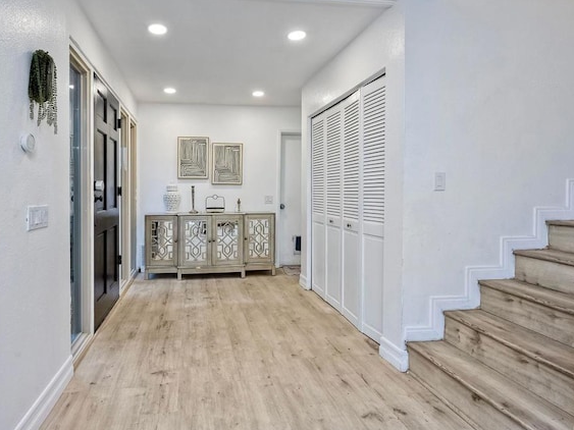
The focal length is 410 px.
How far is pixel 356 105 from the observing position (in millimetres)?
3316

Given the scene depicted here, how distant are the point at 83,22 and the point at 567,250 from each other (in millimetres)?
3451

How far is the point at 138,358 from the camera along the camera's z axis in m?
2.71

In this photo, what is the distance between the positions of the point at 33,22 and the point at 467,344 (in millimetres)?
2759

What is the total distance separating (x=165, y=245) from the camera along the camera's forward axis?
5.13 m

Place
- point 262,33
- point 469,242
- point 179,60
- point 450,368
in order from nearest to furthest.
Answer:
point 450,368
point 469,242
point 262,33
point 179,60

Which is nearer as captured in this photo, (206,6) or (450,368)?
(450,368)

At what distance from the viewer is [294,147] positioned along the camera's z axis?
6100 millimetres

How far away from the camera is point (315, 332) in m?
3.25

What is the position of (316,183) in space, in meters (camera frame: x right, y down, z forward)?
(0.31, -0.33, 4.39)

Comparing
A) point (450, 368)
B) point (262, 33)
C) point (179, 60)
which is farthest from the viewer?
point (179, 60)

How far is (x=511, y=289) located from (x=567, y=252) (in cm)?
49

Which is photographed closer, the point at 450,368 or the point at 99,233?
the point at 450,368

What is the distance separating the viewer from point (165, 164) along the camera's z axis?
565 cm

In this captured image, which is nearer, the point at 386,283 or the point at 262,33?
the point at 386,283

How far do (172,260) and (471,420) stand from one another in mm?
3957

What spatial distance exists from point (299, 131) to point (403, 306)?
3896 millimetres

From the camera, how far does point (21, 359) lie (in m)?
1.74

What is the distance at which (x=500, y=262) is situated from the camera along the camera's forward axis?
2630 mm

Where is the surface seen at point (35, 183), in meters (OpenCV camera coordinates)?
(-1.16, -0.14, 1.90)

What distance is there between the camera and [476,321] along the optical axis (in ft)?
7.79

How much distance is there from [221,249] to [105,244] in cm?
190

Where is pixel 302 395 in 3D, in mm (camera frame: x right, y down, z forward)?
(82, 973, 2228)
